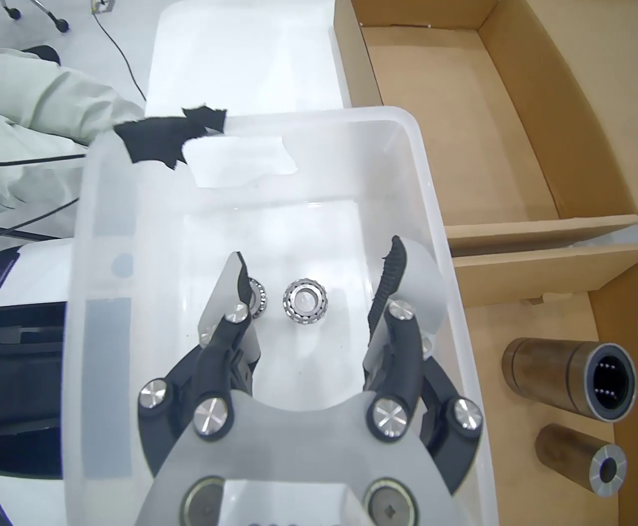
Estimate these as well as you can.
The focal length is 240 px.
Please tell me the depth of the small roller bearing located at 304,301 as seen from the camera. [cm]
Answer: 19.8 centimeters
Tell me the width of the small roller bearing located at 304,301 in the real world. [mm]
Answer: 35 millimeters
